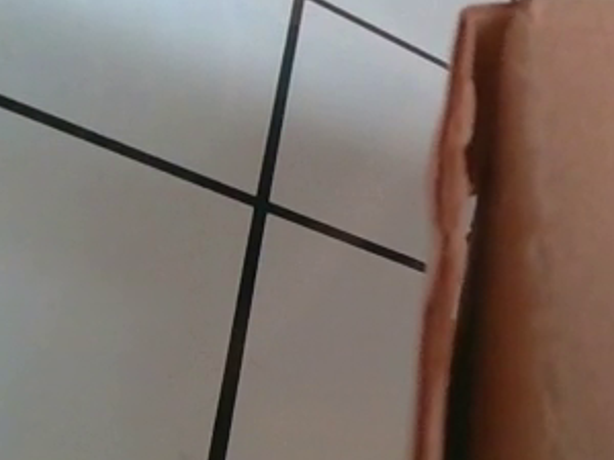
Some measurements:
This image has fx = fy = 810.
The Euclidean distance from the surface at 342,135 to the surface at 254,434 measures 4 in.
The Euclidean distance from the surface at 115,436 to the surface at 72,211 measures 2 in.
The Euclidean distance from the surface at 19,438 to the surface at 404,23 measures 8 in.
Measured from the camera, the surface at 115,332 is 7 in away.
